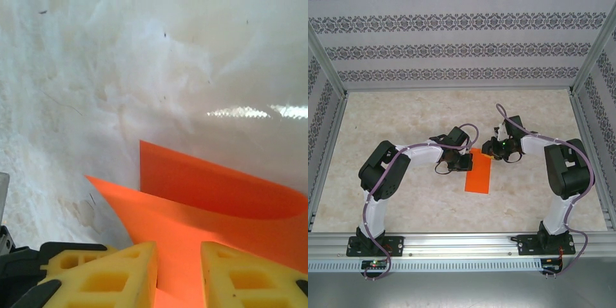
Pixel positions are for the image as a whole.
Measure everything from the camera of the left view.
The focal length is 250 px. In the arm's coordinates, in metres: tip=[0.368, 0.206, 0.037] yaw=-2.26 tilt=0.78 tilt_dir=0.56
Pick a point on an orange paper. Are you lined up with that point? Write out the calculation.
Orange paper: at (229, 206)
Where the gripper would land if it went straight down: (222, 225)
Error right in the image: about 0.003 m
Error up in the image: about 0.010 m
Image right, in the arm's axes = (cos(yaw), sin(yaw)) = (cos(-2.26), sin(-2.26)) = (-0.636, -0.772)
Image up, in the arm's axes = (-sin(yaw), cos(yaw)) = (0.772, -0.636)
Move = error right * image right + error up * image up = 0.003 * (-0.636, -0.772) + 0.010 * (0.772, -0.636) = (0.006, -0.009) m
Target = tip + move = (0.368, 0.206) + (0.006, -0.009) = (0.374, 0.197) m
Distance to move = sqrt(0.006^2 + (-0.009)^2) = 0.011 m
Lined up (within 0.02 m)? 0.011 < 0.02, so yes
